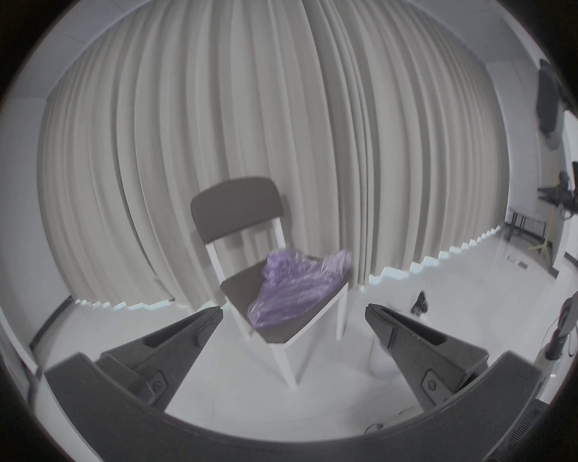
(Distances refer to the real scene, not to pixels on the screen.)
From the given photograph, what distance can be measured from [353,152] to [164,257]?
1216 millimetres

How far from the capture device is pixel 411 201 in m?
0.86

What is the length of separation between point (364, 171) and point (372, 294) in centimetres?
78.2

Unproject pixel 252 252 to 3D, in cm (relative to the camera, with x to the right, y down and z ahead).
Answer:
(-22.0, 11.9, 89.6)

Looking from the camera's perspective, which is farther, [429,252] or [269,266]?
[429,252]

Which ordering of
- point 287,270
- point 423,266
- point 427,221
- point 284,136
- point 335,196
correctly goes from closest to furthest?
point 287,270 → point 284,136 → point 335,196 → point 427,221 → point 423,266

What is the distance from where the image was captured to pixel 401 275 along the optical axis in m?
1.03

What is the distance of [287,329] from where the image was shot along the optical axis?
0.34m

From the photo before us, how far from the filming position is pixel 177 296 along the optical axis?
3.034 feet

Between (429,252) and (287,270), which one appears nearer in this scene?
(287,270)

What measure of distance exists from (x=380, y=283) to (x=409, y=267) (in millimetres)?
279

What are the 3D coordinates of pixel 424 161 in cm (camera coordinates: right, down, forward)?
(92.6, -48.6, 79.6)

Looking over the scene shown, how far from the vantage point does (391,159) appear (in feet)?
2.58

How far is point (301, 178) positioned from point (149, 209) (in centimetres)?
86.1

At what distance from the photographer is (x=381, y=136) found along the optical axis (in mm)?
737

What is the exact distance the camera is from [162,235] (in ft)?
2.46

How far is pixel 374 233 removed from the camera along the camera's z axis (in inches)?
37.87

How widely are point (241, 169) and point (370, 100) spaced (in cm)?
86.5

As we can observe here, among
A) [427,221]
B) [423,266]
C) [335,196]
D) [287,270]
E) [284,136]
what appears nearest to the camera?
[287,270]

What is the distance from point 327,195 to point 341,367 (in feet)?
2.77

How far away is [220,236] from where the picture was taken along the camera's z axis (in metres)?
0.56

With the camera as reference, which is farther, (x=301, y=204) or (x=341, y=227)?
(x=341, y=227)

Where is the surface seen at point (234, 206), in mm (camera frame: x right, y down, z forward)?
(-217, -101, 589)
